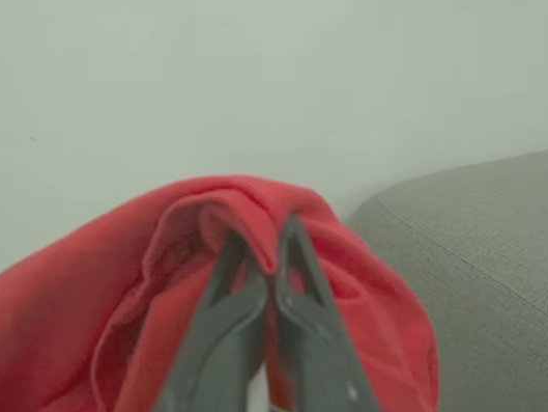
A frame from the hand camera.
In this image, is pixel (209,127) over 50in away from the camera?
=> No
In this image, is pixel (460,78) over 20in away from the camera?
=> Yes
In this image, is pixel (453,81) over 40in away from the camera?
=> No
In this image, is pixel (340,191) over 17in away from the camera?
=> Yes
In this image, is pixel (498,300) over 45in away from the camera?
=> No
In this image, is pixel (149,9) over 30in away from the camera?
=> No
